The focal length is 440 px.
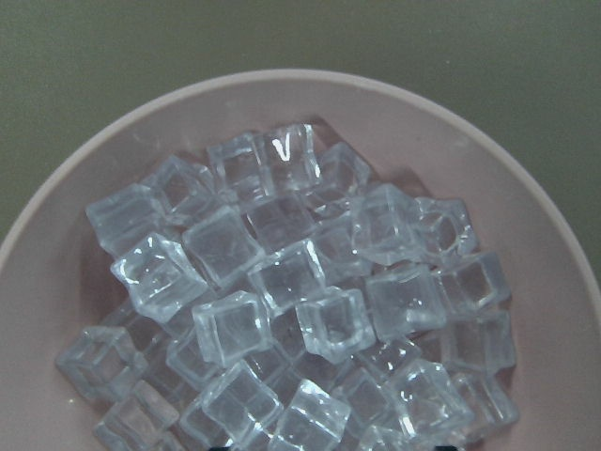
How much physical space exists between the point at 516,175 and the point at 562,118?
0.432 ft

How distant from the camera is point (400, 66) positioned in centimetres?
23.8

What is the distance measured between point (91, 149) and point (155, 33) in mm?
135

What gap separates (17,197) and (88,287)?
10.8 cm

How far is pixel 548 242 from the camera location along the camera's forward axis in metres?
0.140

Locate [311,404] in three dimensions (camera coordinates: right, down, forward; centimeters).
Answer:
(0.4, 6.6, 16.2)

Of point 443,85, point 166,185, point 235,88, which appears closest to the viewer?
point 235,88

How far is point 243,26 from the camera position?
0.241 meters

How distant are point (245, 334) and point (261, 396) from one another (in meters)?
0.024

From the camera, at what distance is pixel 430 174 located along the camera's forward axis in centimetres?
15.9

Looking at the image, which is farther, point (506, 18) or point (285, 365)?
point (506, 18)

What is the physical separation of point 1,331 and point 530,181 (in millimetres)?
173

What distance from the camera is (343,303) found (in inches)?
6.45

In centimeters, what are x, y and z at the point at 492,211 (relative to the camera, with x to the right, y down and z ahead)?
(6.7, -0.6, 15.3)

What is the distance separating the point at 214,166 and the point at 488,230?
103mm

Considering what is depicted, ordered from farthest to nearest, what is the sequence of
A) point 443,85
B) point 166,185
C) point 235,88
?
point 443,85 → point 166,185 → point 235,88

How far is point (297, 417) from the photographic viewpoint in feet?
0.533

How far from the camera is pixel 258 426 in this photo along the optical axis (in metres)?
0.164

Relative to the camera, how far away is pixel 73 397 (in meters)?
0.167

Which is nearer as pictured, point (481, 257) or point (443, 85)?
point (481, 257)

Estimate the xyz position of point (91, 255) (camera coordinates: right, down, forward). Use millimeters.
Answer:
(-77, 10, 160)

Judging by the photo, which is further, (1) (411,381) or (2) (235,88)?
(1) (411,381)

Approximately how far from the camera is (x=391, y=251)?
16.6 cm
